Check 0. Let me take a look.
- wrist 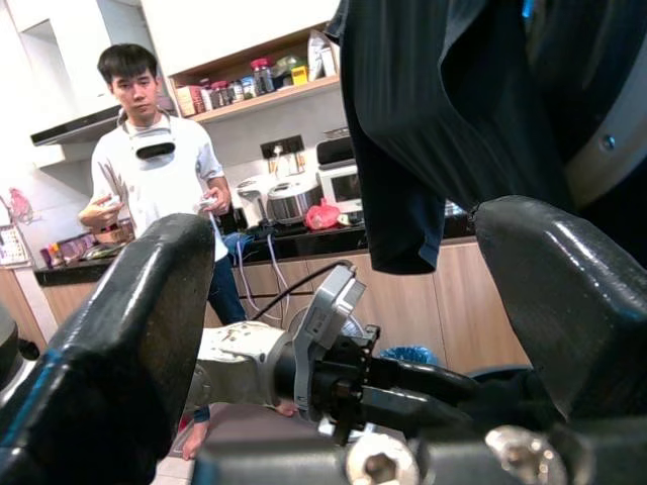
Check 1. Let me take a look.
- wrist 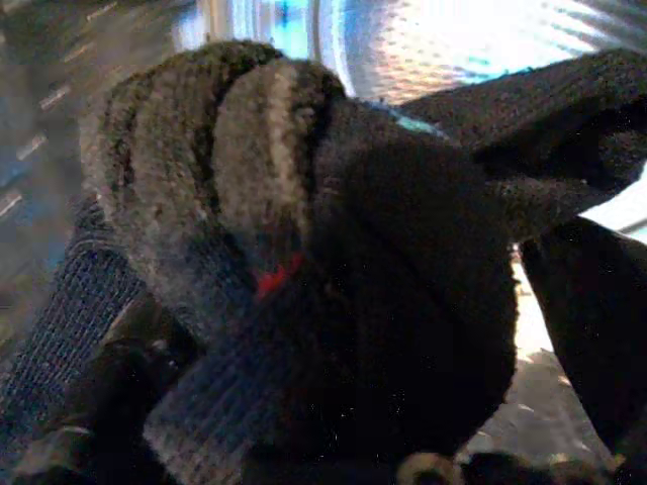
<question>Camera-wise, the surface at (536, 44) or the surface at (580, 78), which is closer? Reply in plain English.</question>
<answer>The surface at (580, 78) is closer to the camera.</answer>
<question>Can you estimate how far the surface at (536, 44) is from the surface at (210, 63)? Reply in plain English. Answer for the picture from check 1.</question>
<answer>~0.379 metres</answer>
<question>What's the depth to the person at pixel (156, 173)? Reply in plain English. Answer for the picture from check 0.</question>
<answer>It's 1.338 metres away.</answer>
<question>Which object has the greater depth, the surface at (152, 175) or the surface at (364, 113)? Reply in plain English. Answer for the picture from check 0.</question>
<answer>The surface at (152, 175) is the more distant one.</answer>
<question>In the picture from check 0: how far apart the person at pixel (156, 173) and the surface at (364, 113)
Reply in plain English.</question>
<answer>Roughly 1.026 metres.</answer>
